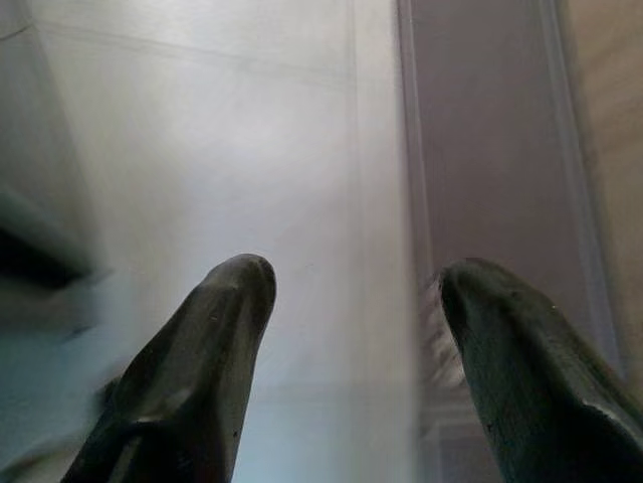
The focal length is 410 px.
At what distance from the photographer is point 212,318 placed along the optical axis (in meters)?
0.069

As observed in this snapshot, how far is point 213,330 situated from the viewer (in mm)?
66

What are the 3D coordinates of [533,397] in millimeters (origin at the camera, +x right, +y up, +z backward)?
(33, -25, -63)

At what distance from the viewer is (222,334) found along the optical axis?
0.066 meters

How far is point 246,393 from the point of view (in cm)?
8.1

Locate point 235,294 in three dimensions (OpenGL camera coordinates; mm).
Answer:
(-16, -10, -75)

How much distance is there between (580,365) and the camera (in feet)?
0.200

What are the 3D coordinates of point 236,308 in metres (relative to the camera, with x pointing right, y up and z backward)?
(-0.015, -0.012, -0.073)

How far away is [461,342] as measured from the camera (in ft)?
0.297

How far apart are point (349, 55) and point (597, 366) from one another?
877 millimetres

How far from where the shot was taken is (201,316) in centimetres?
6.9

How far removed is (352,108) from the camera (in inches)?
32.10

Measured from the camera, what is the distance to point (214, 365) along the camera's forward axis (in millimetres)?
62

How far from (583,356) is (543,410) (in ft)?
0.034

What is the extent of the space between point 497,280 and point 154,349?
6.5 cm
